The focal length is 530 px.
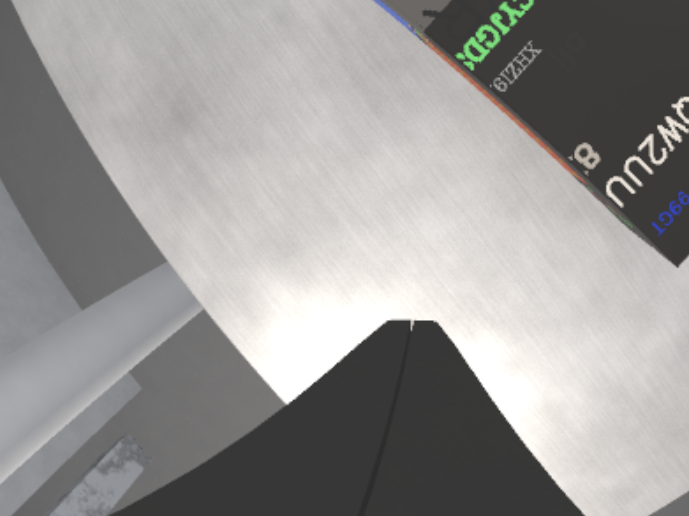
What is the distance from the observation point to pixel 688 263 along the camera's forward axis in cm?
19.3

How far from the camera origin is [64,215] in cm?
125.6

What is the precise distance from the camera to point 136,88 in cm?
22.8

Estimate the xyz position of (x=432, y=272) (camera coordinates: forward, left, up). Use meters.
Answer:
(0.220, -0.037, -0.006)

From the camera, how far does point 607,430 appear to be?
0.734 feet

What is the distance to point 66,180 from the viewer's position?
1226 mm

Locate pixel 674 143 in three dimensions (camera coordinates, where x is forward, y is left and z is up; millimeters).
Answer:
(131, -96, 33)

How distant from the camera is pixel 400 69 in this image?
0.199 metres

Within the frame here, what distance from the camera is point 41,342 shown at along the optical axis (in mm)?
486

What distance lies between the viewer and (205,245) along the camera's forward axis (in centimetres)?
24.0

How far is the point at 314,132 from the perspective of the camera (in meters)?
0.214
